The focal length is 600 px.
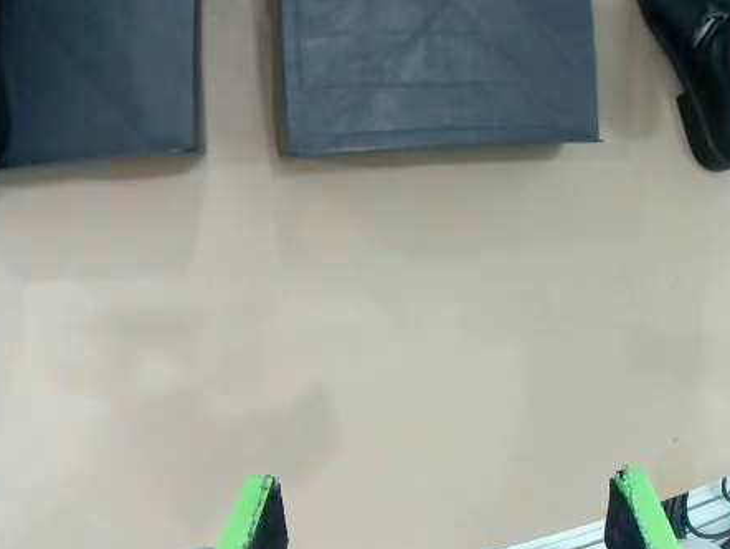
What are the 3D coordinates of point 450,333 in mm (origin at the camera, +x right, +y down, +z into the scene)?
(61, 42, 426)

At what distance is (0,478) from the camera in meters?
0.369

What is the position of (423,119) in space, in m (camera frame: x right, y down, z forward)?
(0.036, -0.098, 0.370)

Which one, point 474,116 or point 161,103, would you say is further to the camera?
point 474,116

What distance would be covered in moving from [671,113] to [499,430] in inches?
12.49

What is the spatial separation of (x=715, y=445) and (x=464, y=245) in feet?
0.972

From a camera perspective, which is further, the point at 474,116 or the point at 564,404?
the point at 564,404

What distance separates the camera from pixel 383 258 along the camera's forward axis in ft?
1.389

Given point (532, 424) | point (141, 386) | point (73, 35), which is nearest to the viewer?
point (73, 35)

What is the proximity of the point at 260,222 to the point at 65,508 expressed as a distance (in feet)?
0.831

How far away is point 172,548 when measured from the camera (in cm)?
38.5

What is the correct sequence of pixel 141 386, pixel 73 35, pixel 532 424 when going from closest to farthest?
pixel 73 35
pixel 141 386
pixel 532 424

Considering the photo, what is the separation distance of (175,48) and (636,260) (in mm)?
378

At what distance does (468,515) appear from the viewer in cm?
41.7

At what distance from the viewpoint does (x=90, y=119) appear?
0.334m

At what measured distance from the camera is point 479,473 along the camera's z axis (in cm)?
42.1

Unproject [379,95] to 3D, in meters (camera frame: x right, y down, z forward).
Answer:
(0.007, -0.112, 0.363)

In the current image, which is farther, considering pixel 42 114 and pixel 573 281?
pixel 573 281

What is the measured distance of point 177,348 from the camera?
0.398 m

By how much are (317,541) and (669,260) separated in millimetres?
363

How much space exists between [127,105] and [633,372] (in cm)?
42.0

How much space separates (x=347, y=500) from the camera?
40.6cm

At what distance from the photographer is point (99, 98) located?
33.3cm
